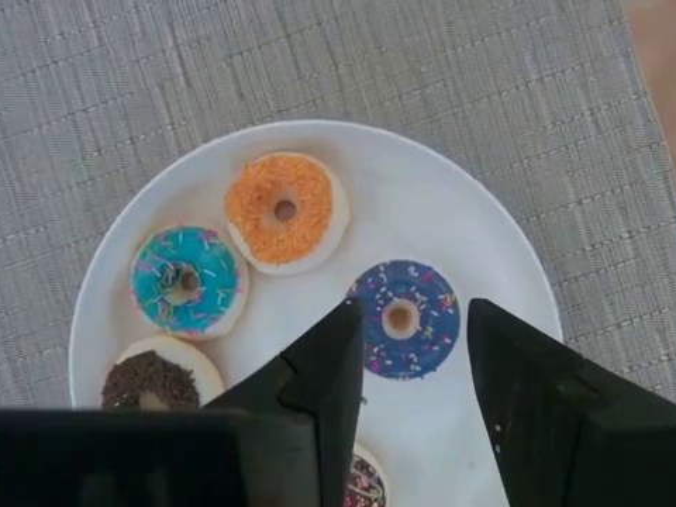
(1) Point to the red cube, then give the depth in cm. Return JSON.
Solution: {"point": null, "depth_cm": null}
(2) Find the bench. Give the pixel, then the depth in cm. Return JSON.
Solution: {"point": null, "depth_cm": null}
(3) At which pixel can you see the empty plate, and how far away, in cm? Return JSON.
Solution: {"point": null, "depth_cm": null}
(4) Can you see the white plate? Return JSON.
Solution: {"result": true}
